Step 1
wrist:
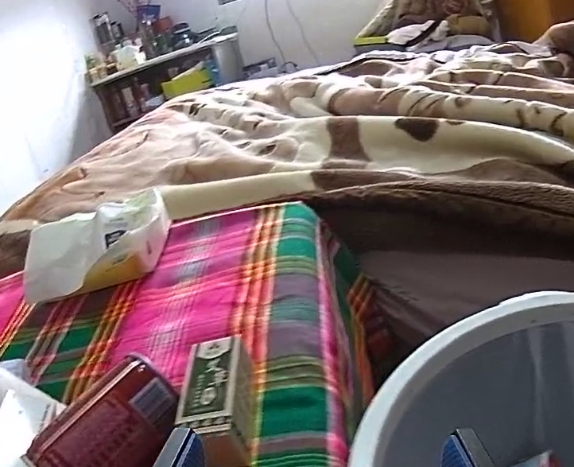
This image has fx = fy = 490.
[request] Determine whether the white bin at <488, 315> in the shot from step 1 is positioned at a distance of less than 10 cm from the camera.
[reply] nope
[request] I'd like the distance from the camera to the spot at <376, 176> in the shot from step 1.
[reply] roughly 62.3 cm
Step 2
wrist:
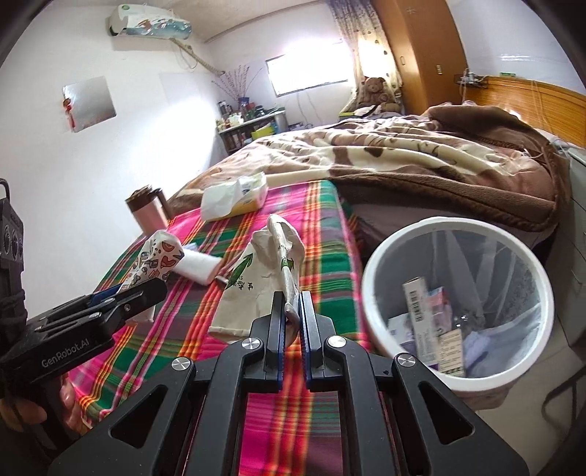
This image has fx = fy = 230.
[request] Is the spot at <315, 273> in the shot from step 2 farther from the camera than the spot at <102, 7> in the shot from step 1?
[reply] nope
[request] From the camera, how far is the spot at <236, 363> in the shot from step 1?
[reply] roughly 25.1 cm
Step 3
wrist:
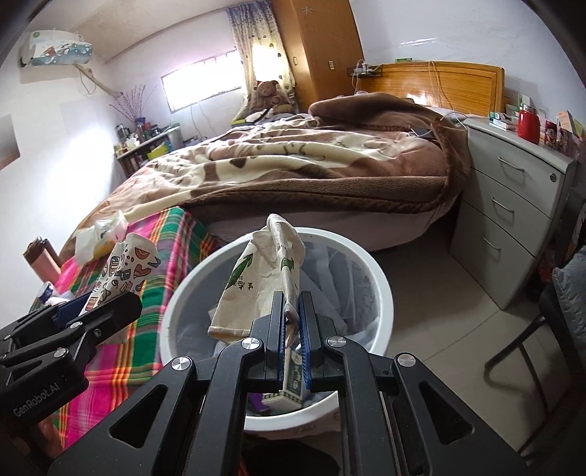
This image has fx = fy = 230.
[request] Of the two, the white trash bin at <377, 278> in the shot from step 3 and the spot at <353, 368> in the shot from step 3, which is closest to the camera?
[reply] the spot at <353, 368> in the shot from step 3
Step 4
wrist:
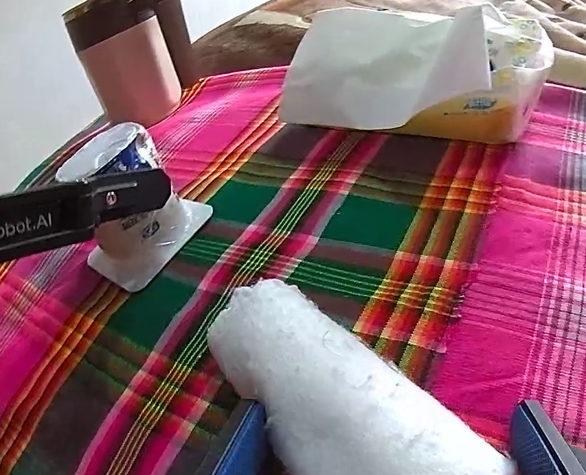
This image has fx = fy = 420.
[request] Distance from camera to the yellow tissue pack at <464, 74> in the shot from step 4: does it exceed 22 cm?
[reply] nope
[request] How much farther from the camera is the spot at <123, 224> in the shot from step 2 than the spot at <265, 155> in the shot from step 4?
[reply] 97.7 cm
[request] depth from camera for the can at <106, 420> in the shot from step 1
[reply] roughly 21.8 cm
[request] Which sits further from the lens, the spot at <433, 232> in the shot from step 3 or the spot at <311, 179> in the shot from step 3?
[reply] the spot at <433, 232> in the shot from step 3
